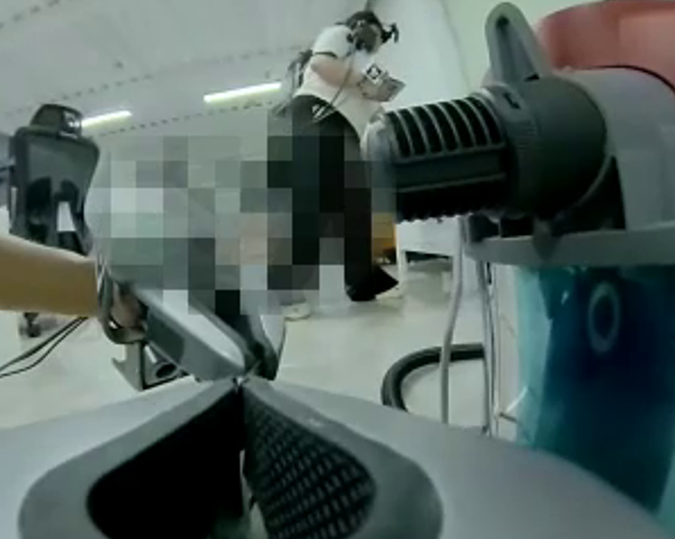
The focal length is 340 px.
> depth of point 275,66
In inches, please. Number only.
161.6
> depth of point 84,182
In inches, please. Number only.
55.6
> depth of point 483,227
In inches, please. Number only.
8.6
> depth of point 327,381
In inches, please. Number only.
31.1
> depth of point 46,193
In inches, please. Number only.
48.5
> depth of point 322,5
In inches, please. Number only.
126.0
